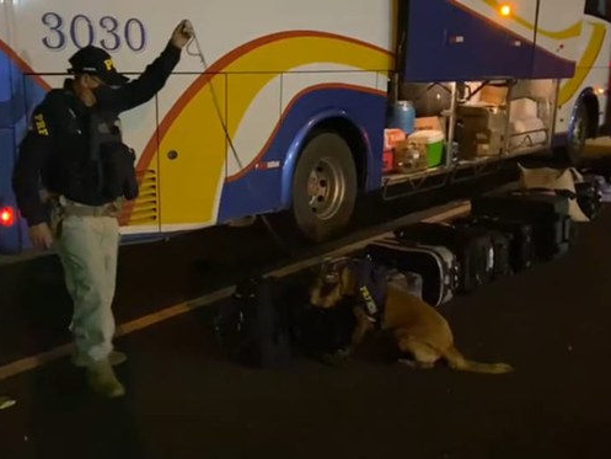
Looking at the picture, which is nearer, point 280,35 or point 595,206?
point 280,35

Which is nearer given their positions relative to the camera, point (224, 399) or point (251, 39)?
point (224, 399)

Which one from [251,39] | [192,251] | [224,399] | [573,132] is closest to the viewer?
[224,399]

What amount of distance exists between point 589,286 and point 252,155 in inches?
109

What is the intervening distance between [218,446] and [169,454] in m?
0.24

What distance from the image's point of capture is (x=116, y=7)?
5453 millimetres

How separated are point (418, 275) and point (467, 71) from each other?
3.81 metres

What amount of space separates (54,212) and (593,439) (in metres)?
2.87

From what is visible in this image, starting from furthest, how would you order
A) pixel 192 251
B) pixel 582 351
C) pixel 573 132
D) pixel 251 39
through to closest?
pixel 573 132
pixel 192 251
pixel 251 39
pixel 582 351

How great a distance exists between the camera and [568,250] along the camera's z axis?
7.75m

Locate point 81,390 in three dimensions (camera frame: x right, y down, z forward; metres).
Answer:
(-1.20, 0.86, 4.58)

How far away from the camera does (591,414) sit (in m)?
4.52

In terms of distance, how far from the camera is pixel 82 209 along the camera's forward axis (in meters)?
4.36

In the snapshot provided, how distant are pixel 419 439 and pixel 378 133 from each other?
444 centimetres

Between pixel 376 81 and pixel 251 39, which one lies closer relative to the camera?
pixel 251 39

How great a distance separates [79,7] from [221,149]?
1.55 meters

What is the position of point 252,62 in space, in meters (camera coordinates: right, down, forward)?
(-0.39, -1.24, 6.44)

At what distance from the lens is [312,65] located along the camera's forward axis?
23.1ft

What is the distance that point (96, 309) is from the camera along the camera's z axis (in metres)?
4.50

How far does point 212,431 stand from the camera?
417cm

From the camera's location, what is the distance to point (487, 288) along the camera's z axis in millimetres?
6645

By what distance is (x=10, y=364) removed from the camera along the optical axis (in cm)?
494

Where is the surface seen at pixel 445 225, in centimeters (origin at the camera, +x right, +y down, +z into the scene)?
(109, -3, 683)
